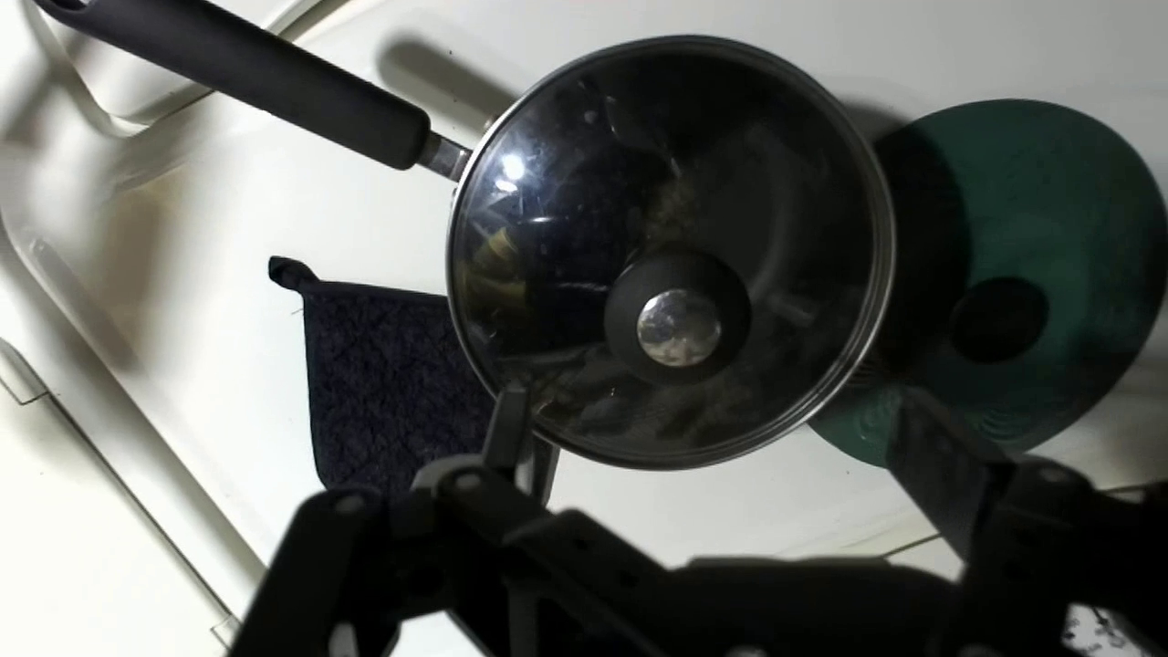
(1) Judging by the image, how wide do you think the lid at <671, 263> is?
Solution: 18 cm
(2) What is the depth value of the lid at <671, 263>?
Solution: 23 cm
